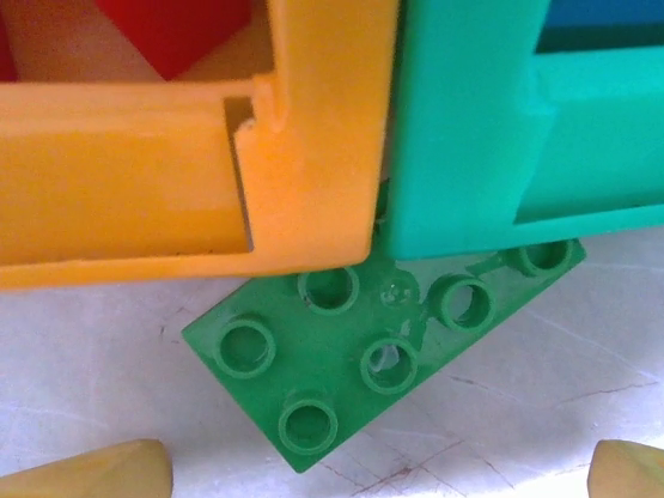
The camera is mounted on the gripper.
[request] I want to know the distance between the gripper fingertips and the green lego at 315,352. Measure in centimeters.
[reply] ~3.1 cm
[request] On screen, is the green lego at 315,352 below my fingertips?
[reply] no
